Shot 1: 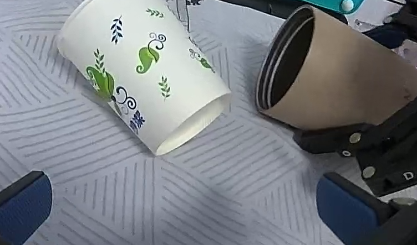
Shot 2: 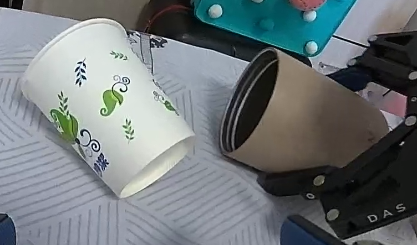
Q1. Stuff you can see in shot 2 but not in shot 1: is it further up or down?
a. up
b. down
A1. a

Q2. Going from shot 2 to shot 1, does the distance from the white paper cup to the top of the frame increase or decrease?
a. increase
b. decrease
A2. b

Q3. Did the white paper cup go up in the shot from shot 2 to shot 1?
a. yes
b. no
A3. a

